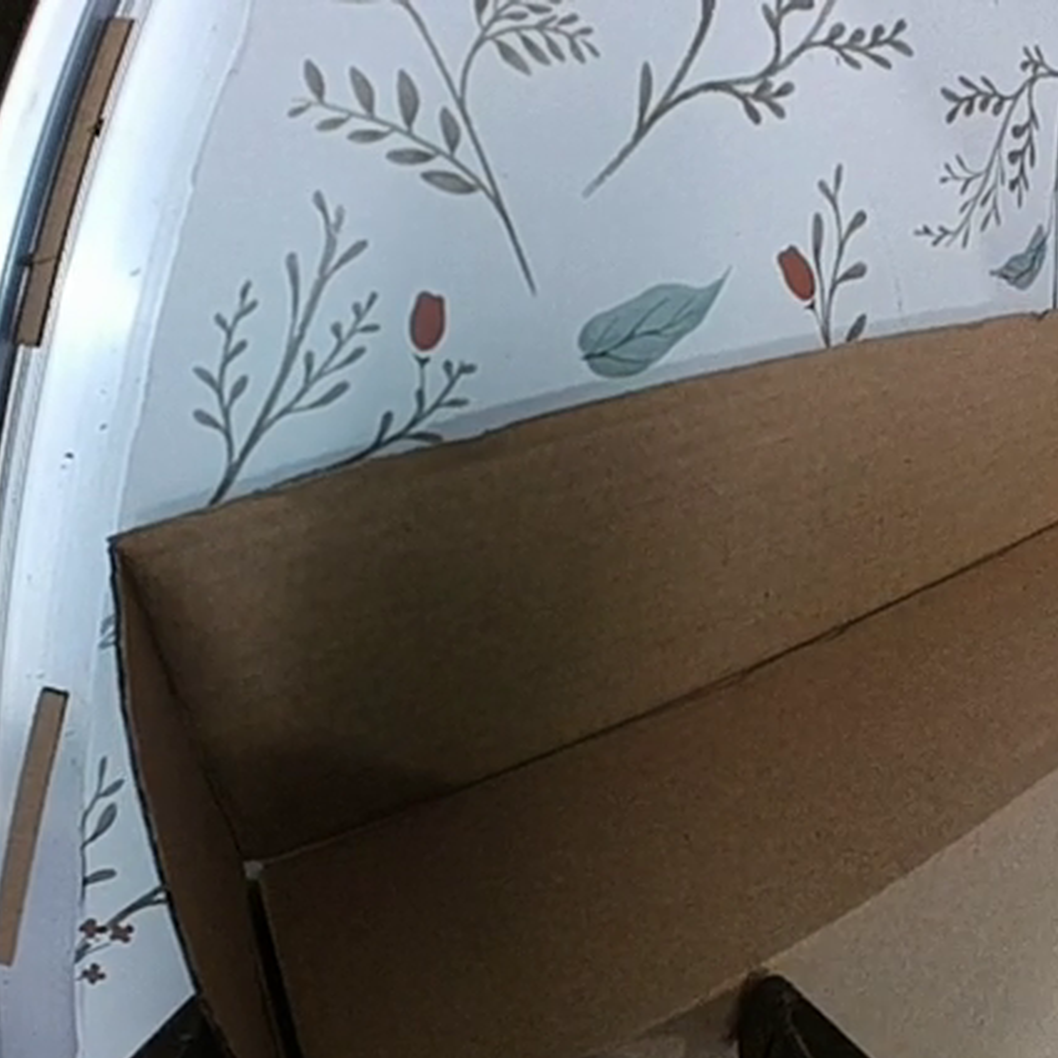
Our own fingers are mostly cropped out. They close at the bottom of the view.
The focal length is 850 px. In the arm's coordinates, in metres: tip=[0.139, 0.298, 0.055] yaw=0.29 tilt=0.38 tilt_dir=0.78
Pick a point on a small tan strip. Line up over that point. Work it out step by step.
Small tan strip: at (53, 703)
Going straight down, the gripper lands at: (489, 1031)
Gap right in the image ≈ -0.053 m
Gap up in the image ≈ 0.025 m
Image right, in the arm's axes = (cos(yaw), sin(yaw)) = (cos(0.29), sin(0.29)) = (0.958, 0.286)
Image up, in the arm's axes = (-sin(yaw), cos(yaw)) = (-0.286, 0.958)
Move = gap right · image right + gap up · image up = -0.053 · (0.958, 0.286) + 0.025 · (-0.286, 0.958) = (-0.058, 0.009) m
New position = tip + move = (0.139, 0.298) + (-0.058, 0.009) = (0.081, 0.307) m
Length of the move = √((-0.058)² + 0.009²) = 0.059 m
Lined up before moving (within 0.02 m)? 0.059 ≥ 0.02, so no
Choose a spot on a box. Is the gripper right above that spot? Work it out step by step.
Box: at (842, 670)
Going straight down, the gripper lands at: (489, 1031)
Gap right in the image ≈ 0.081 m
Gap up in the image ≈ 0.023 m
Image right, in the arm's axes = (cos(yaw), sin(yaw)) = (cos(0.29), sin(0.29)) = (0.958, 0.286)
Image up, in the arm's axes = (-sin(yaw), cos(yaw)) = (-0.286, 0.958)
Move = gap right · image right + gap up · image up = 0.081 · (0.958, 0.286) + 0.023 · (-0.286, 0.958) = (0.071, 0.045) m
New position = tip + move = (0.139, 0.298) + (0.071, 0.045) = (0.210, 0.343) m
Length of the move = √(0.071² + 0.045²) = 0.084 m
Lined up (within 0.02 m)? 0.084 ≥ 0.02, so no
